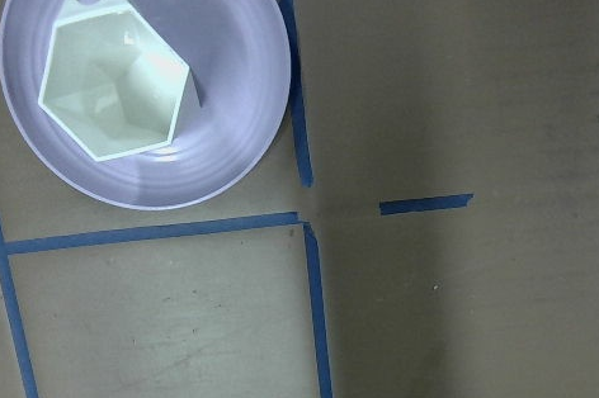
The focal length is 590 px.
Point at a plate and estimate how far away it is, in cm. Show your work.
Position in the image: (211, 5)
Opposite edges: (1, 82), (289, 82)
Apparent span = 289 - 1 = 288 px
Real span ~ 19.9 cm
Distance from the camera = focal length * real span / apparent span = 590 * 19.9 / 288 = 40.8 cm
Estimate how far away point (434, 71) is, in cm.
43.8
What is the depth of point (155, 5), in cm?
41.6
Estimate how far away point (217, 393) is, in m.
0.488
